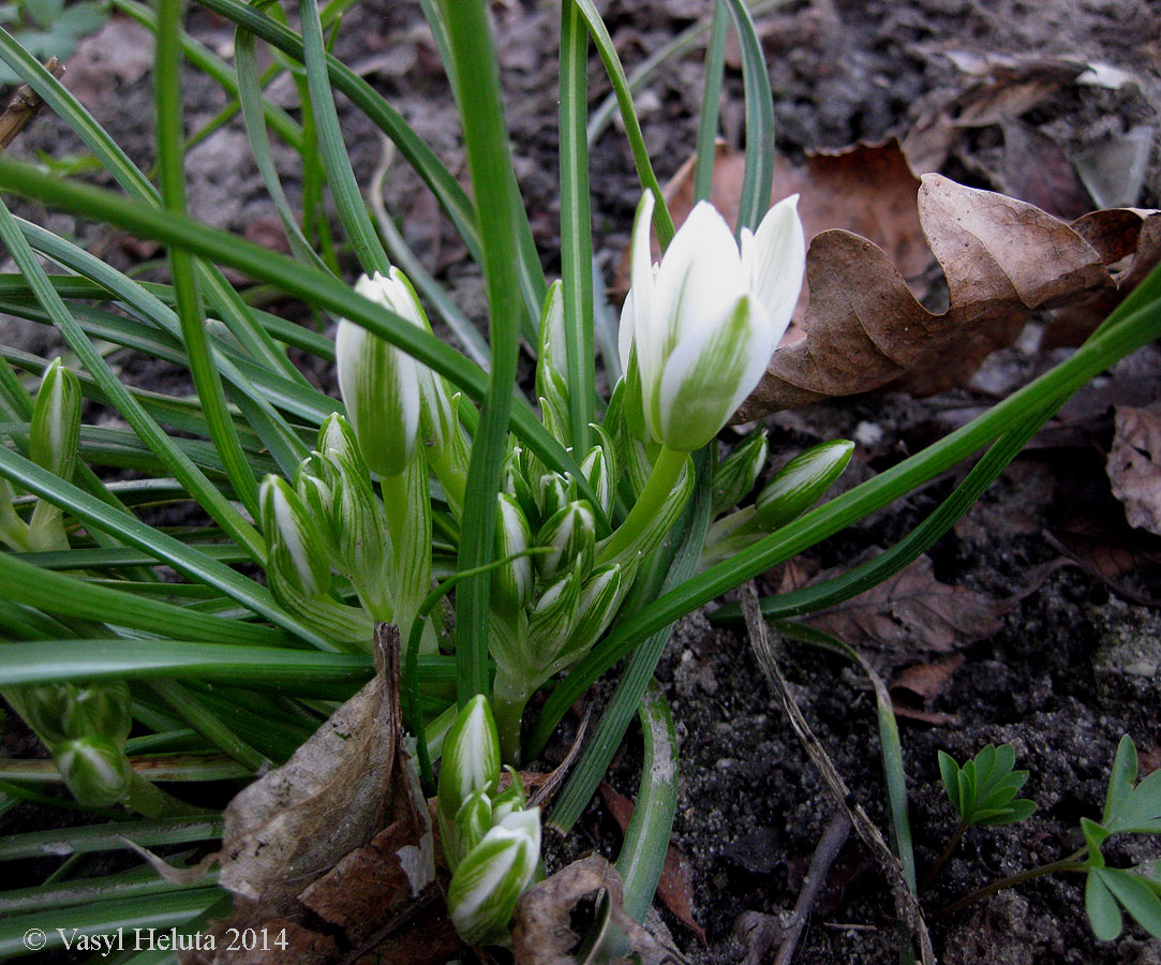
how long is the open white flower at pixel [706, 317] actually, not in the image
Answer: approximately 2.1 centimetres
Order the blade of grass at pixel [645, 655] and the open white flower at pixel [706, 317] by distance to the camera: which is closest?
Answer: the open white flower
